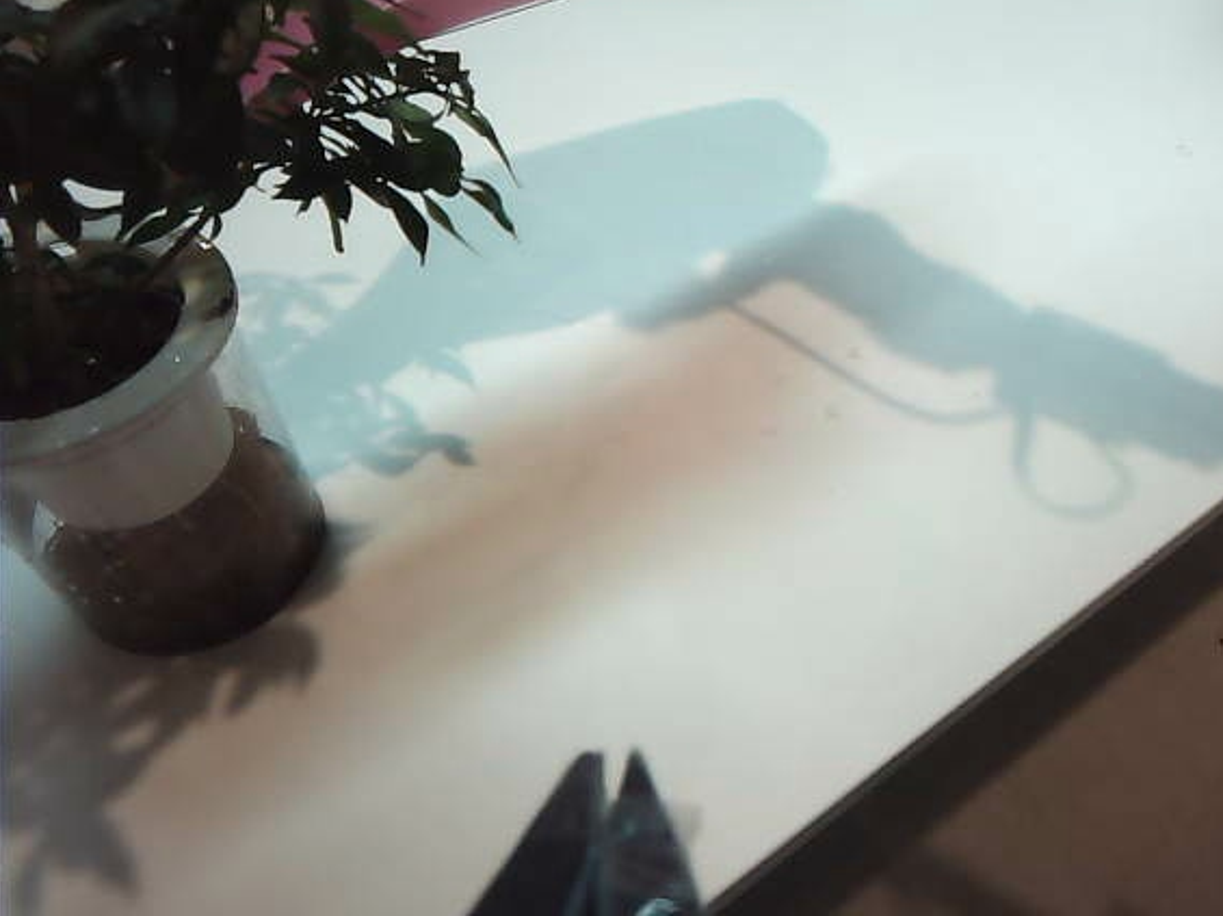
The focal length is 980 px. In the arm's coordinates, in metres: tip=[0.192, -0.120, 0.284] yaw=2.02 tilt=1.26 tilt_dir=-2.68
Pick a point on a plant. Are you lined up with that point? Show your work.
Plant: pixel (150, 94)
Spot straight below the gripper: below the image
Gap right in the image ≈ -0.115 m
Gap up in the image ≈ 0.155 m
Image right, in the arm's axes = (cos(yaw), sin(yaw)) = (cos(2.02), sin(2.02)) = (-0.434, 0.901)
Image up, in the arm's axes = (-sin(yaw), cos(yaw)) = (-0.901, -0.434)
Move = gap right * image right + gap up * image up = -0.115 * (-0.434, 0.901) + 0.155 * (-0.901, -0.434) = (-0.090, -0.171) m
Goal = tip + move = (0.192, -0.120) + (-0.090, -0.171) = (0.102, -0.291) m
Length of the move = sqrt((-0.090)^2 + (-0.171)^2) = 0.193 m
Lined up (within 0.02 m)? 0.193 >= 0.02, so no
